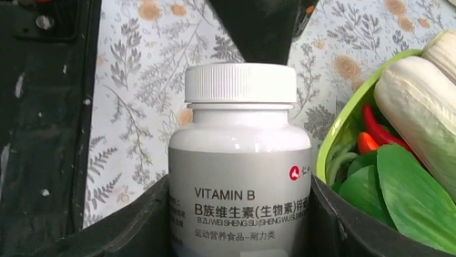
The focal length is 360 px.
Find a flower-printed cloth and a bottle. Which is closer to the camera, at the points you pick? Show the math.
Flower-printed cloth: at (377, 10), depth ≈ 58.1 cm
Bottle: at (239, 173), depth ≈ 10.4 cm
Depths: 10.4 < 58.1
Closer to the camera: bottle
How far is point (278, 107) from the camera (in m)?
0.113
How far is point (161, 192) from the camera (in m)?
0.120
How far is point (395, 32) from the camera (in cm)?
56.6
